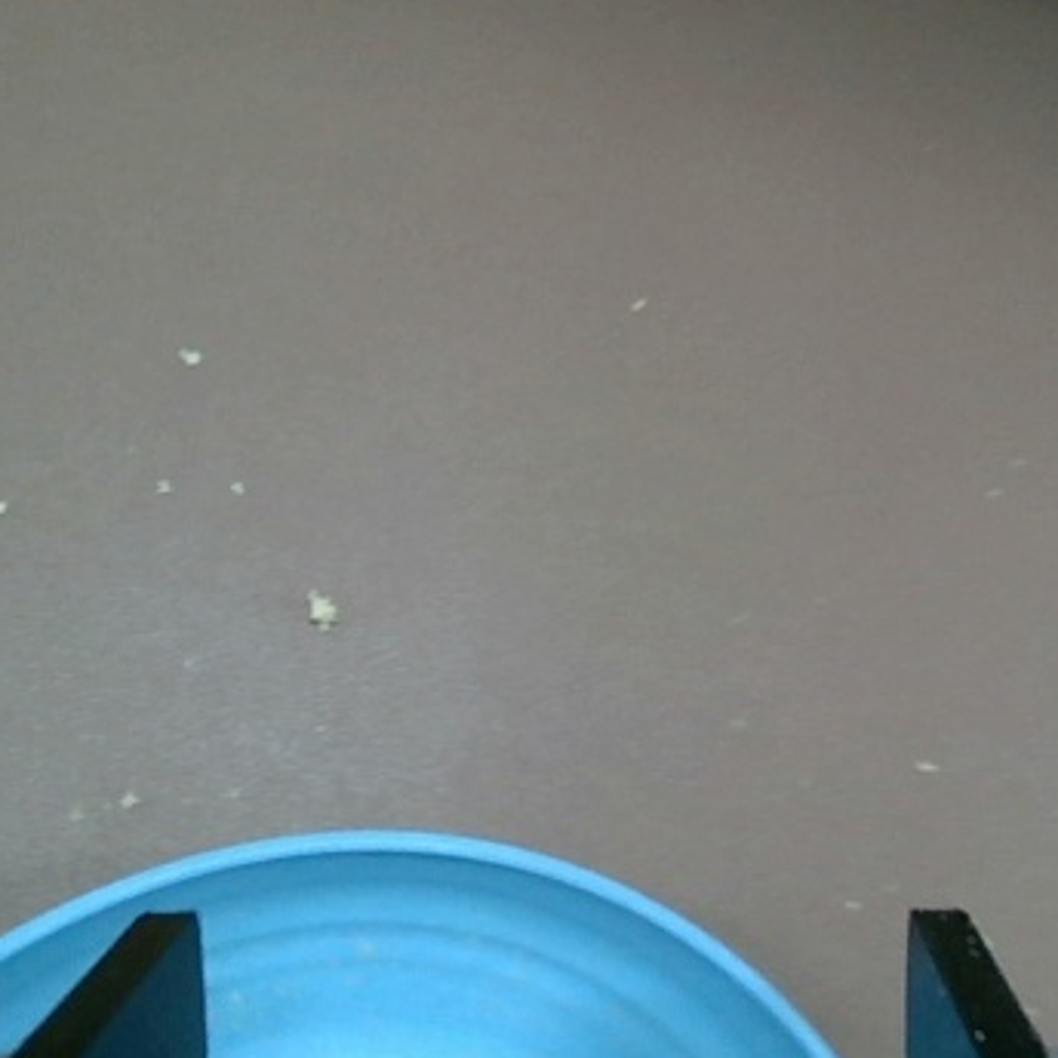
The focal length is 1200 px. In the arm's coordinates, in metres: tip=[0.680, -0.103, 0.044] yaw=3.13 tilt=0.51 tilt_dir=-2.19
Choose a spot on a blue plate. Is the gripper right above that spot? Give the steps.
Blue plate: at (410, 1041)
Where the gripper would land: (524, 929)
Offset right in the image ≈ -0.016 m
Offset up in the image ≈ -0.016 m
Image right, in the arm's axes = (cos(yaw), sin(yaw)) = (cos(3.13), sin(3.13)) = (-1.000, 0.012)
Image up, in the arm's axes = (-sin(yaw), cos(yaw)) = (-0.012, -1.000)
Move = offset right × image right + offset up × image up = -0.016 × (-1.000, 0.012) + (-0.016) × (-0.012, -1.000) = (0.016, 0.016) m
Target = tip + move = (0.680, -0.103) + (0.016, 0.016) = (0.696, -0.087) m
Distance to move = √(0.016² + 0.016²) = 0.023 m
Lined up (within 0.02 m)? 0.023 ≥ 0.02, so no
